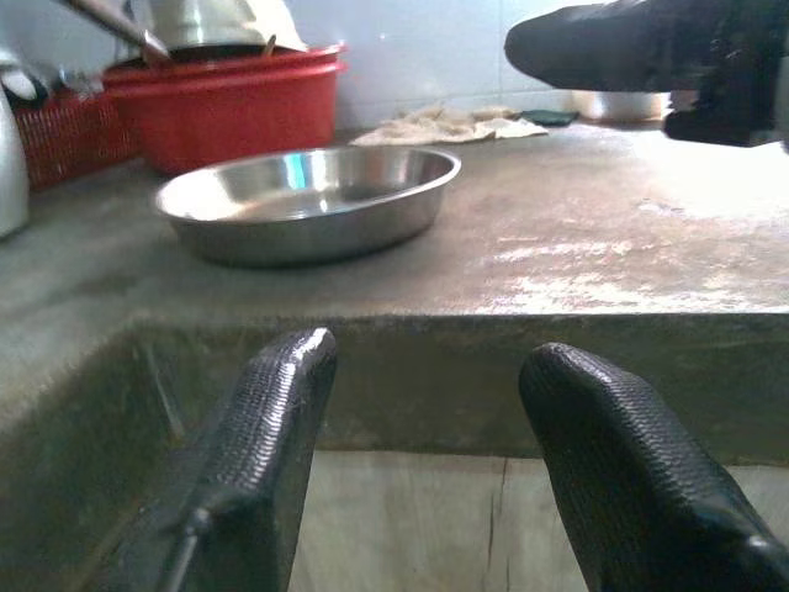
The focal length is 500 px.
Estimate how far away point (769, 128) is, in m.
0.17
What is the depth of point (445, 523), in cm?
28.7
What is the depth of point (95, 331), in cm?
21.7
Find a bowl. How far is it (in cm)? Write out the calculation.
Location: (398, 196)
Edge pixels: (170, 222), (442, 192)
Apparent size = √((442 - 170)² + (222 - 192)²) = 274 px
Real size ≈ 14.3 cm
Depth = focal length × real size / apparent size = 500 × 14.3 / 274 = 26.1 cm
